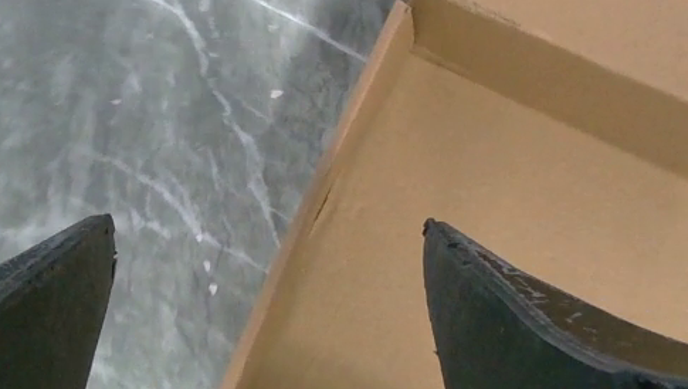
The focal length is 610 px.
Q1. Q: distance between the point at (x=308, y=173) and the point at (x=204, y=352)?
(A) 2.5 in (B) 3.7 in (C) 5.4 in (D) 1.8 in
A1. (B)

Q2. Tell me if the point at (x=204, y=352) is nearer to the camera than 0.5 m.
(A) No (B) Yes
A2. (B)

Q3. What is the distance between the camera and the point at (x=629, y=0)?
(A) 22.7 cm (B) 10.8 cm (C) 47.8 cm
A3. (A)

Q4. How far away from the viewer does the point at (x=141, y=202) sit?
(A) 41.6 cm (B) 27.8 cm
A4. (B)

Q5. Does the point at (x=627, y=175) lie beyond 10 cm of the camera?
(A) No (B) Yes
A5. (B)

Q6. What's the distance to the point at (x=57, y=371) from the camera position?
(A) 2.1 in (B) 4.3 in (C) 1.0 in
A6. (B)

